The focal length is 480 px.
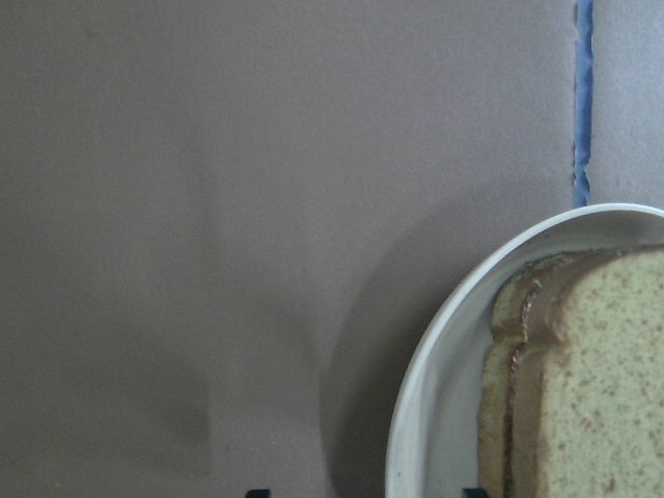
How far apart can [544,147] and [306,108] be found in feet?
0.356

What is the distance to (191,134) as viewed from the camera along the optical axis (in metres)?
0.166

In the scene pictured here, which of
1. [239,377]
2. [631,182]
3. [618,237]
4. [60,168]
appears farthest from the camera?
[631,182]

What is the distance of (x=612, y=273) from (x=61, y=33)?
7.68 inches

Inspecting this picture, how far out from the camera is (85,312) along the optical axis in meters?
0.159

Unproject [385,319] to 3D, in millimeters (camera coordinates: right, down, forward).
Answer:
(21, 27, 192)

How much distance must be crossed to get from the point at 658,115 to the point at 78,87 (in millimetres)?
253

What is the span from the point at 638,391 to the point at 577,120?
121mm

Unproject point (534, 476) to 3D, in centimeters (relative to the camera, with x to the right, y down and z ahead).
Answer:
(6.6, 7.3, 15.6)

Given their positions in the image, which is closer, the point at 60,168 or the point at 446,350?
the point at 60,168

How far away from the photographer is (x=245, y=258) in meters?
0.174

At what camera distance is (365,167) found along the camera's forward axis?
18.7 centimetres

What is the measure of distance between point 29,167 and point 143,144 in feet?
0.115

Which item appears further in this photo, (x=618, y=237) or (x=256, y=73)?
(x=618, y=237)

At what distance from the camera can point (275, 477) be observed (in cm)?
18.2

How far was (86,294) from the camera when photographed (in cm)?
15.9

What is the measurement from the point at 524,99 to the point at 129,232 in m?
0.169

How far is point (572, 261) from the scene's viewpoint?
175mm

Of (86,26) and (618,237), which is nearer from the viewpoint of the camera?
(86,26)

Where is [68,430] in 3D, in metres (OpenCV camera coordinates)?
(-0.087, 0.059, 0.159)

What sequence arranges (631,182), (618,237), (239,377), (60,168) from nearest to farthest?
(60,168) < (239,377) < (618,237) < (631,182)

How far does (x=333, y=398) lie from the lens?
187mm

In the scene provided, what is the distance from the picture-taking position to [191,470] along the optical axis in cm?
17.2
